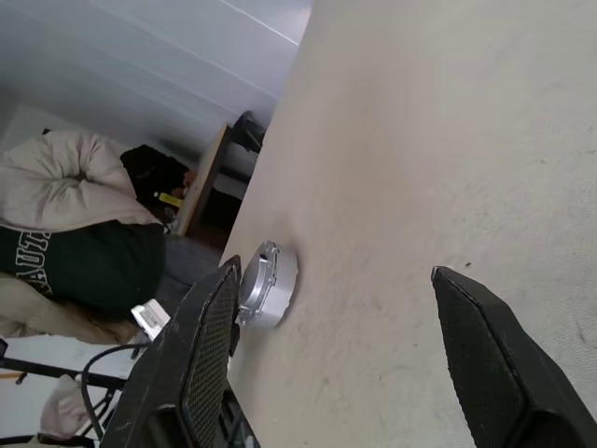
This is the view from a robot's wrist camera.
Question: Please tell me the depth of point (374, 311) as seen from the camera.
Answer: approx. 24.3 centimeters

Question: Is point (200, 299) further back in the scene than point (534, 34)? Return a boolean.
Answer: false

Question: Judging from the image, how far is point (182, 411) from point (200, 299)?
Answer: approx. 2.8 centimeters

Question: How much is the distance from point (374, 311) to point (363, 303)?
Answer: approx. 1.5 centimeters

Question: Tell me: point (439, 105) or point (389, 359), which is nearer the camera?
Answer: point (389, 359)

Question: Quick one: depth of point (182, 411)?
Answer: approx. 6.1 centimeters

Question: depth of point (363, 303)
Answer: approx. 25.7 centimeters

